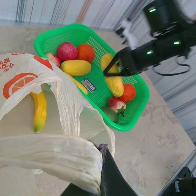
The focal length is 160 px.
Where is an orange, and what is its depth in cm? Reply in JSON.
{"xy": [85, 52], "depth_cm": 56.1}
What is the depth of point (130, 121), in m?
0.461
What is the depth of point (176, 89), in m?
0.782
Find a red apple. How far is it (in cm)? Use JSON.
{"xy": [66, 50], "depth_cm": 52.2}
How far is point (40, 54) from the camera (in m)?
0.417
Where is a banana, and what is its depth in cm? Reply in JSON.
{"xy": [40, 110], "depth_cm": 40.4}
